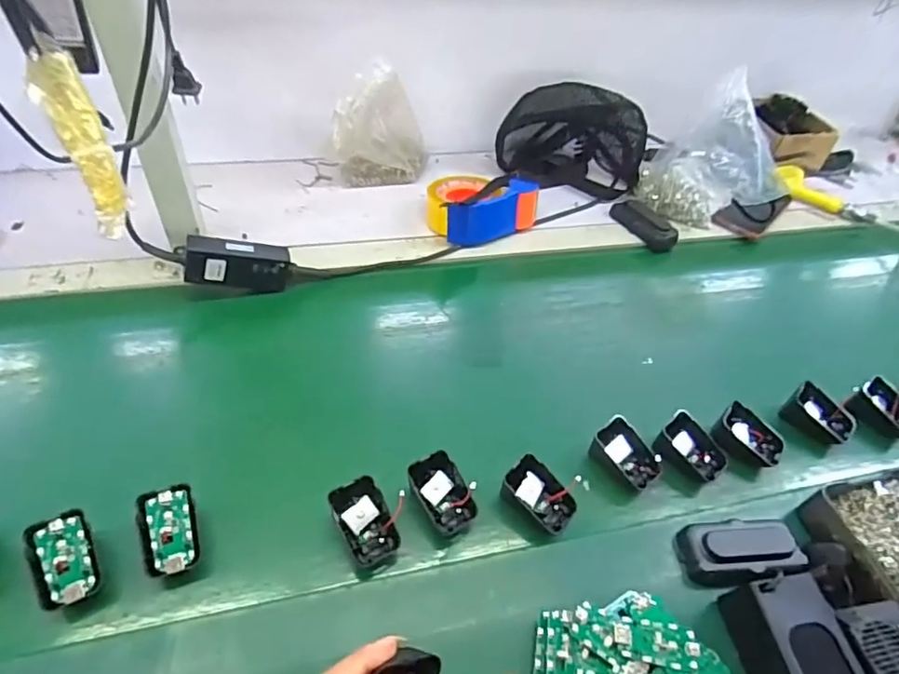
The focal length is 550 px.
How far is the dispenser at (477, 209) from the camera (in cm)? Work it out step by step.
Opposite edges: (426, 211), (536, 212)
Physical size ≈ 16.0 cm
Apparent size = sqrt((536 - 426)^2 + (212 - 211)^2) = 110 px
Depth = focal length * physical size / apparent size = 550 * 16.0 / 110 = 80.0 cm
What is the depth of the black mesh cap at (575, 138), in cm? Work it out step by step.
Opposite edges: (495, 141), (647, 141)
Physical size ≈ 25.2 cm
Apparent size = 647 - 495 = 152 px
Depth = focal length * physical size / apparent size = 550 * 25.2 / 152 = 91.2 cm
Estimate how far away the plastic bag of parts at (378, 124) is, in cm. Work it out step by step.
Opposite edges: (378, 62), (378, 186)
Physical size ≈ 18.7 cm
Apparent size = 186 - 62 = 124 px
Depth = focal length * physical size / apparent size = 550 * 18.7 / 124 = 82.9 cm
